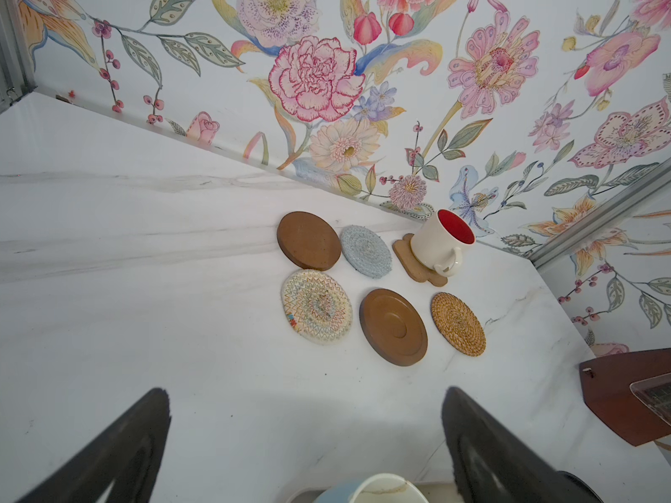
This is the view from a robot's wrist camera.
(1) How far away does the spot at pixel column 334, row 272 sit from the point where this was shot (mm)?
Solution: 443mm
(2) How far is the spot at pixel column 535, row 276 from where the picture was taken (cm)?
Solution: 77.4cm
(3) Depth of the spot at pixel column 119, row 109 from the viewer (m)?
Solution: 0.447m
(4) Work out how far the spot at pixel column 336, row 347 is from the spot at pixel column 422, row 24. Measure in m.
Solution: 0.467m
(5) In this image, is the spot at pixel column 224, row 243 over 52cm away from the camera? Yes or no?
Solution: no
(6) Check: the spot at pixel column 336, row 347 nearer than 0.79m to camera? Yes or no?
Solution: yes
